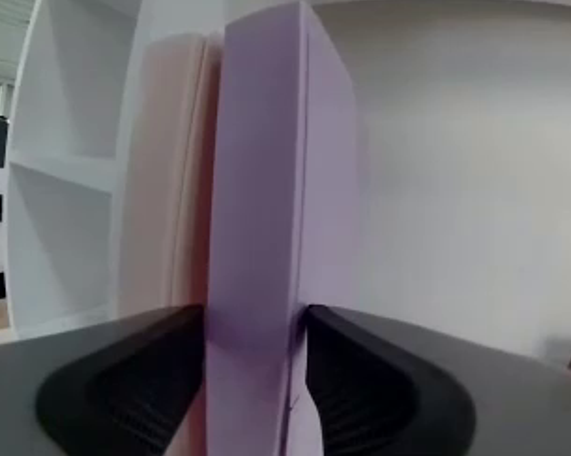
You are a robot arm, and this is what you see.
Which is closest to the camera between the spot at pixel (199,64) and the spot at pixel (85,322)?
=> the spot at pixel (199,64)
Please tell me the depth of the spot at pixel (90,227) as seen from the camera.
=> 36.6 cm
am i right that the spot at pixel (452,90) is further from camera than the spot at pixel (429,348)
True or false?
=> true
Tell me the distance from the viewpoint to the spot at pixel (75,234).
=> 34.7 cm
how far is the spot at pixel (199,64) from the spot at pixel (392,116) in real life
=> 30.0 cm
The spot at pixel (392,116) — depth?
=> 33.3 cm
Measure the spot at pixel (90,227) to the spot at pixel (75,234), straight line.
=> 2.5 cm
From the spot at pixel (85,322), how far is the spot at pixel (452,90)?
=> 59.7 cm
